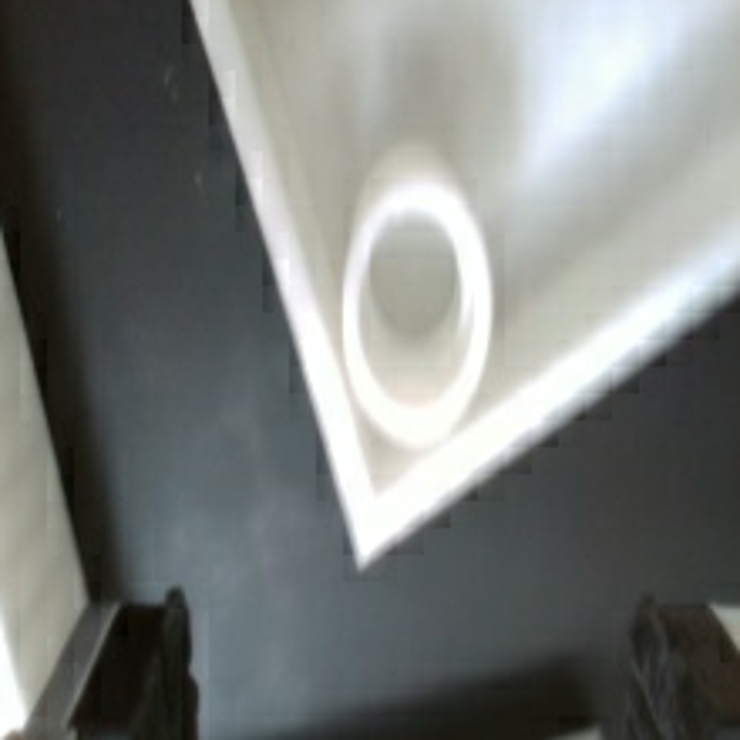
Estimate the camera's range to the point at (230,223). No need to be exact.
Close to 5 in.

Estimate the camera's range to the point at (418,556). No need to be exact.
Close to 6 in.

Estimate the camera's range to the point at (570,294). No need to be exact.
Close to 5 in.

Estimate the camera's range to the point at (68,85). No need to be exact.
Close to 5 in.

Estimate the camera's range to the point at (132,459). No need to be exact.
Close to 6 in.

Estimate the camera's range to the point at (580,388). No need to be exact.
Close to 4 in.

